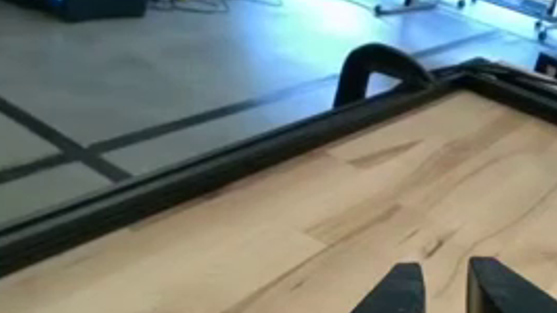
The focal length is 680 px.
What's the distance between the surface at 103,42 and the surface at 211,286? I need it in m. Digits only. 3.05
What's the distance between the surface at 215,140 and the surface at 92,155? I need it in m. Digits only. 0.44
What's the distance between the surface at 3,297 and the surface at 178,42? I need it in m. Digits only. 3.18
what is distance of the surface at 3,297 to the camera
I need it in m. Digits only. 0.36
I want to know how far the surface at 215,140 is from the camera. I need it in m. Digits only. 2.53
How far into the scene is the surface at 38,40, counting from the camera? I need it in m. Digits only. 3.17
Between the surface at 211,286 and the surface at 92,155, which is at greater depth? surface at 92,155
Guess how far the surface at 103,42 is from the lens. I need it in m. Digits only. 3.29
